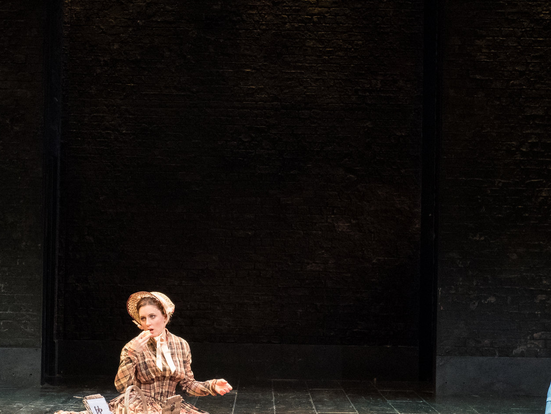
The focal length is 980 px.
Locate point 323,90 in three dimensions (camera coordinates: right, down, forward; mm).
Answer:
(453, -1092, 9286)

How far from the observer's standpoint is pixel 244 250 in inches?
364

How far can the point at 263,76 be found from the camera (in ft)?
30.4

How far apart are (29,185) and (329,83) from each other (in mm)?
2965

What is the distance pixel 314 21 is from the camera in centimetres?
932

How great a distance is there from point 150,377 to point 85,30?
4954 mm

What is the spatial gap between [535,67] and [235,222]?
9.87 ft

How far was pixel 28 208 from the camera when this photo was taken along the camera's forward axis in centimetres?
823

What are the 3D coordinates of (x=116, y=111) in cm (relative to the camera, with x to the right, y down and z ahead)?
(-150, -90, 919)

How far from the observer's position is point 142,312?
5152 millimetres

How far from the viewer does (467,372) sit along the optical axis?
27.2 feet

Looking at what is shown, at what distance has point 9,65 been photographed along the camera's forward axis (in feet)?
27.2

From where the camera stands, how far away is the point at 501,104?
8361 millimetres

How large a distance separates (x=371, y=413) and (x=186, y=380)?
7.18 ft

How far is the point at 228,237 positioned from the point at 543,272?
2838 millimetres

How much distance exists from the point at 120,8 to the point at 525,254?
4.30 metres

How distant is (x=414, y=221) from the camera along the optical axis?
9.29 meters

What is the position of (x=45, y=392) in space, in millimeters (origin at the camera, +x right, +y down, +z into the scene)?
(-1840, 1478, 7794)
